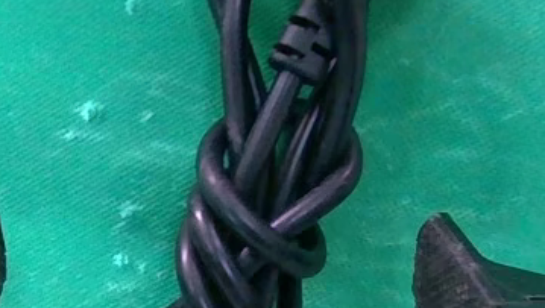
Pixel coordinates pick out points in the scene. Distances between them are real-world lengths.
Calculate the distance from point (377, 62) to point (131, 12). Roughly is fine.
Answer:
7cm.
Calculate the distance from point (11, 286) to point (84, 201). Roughly is fine.
Answer:
3cm.
Calculate the distance from point (310, 96) to point (427, 299). Roughly is fine.
Answer:
5cm.
What distance separates point (377, 62) from the camera? Roughly is fine.
Answer:
18cm.
